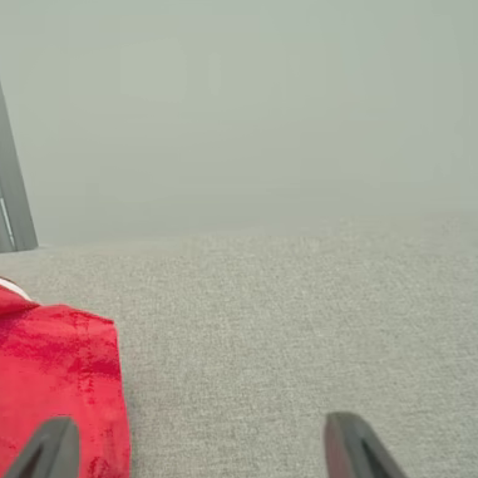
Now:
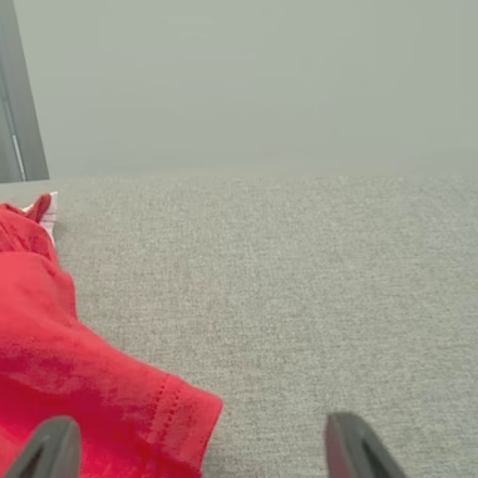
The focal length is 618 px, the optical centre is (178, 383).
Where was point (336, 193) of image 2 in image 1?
[307, 260]
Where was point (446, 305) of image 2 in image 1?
[409, 371]
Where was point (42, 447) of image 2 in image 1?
on the gripper
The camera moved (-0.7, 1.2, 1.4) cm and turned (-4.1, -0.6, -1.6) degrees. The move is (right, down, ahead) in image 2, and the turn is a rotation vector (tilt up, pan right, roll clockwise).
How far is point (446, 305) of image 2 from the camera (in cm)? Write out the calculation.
Match in image 1: (409, 371)
Lens distortion: small
Without the rotation = (409, 371) rotated by (4.1, 0.6, 1.6) degrees = (418, 333)
Disparity in x = 418 − 446 = -28 px
Pixels from centre = 418 − 178 = 240 px
Depth = (focal length × move right − pixels from centre × move ahead) / disparity = (618 × (-0.7) − 240 × 1.4) / (-28) = (-432.6 − 336) / (-28) = -768.6 / (-28) = 27.4 cm
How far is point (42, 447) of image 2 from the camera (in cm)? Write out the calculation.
Match in image 1: it moves with the camera, so can't triangulate
Depth ≈ 9.9 cm
